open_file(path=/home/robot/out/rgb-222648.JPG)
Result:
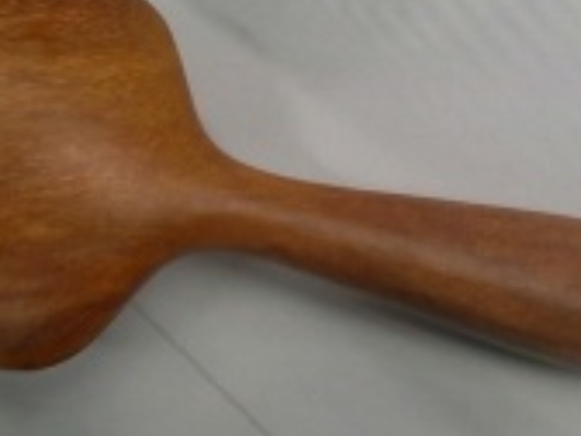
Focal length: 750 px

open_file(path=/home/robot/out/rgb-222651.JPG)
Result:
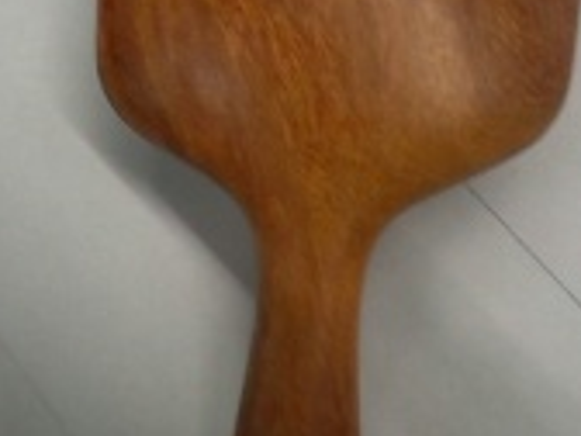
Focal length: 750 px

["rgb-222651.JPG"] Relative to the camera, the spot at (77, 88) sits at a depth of 160 mm.
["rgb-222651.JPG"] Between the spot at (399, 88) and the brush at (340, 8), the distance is 14 mm.
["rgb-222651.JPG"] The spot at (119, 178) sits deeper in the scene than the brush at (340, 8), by 53 mm.
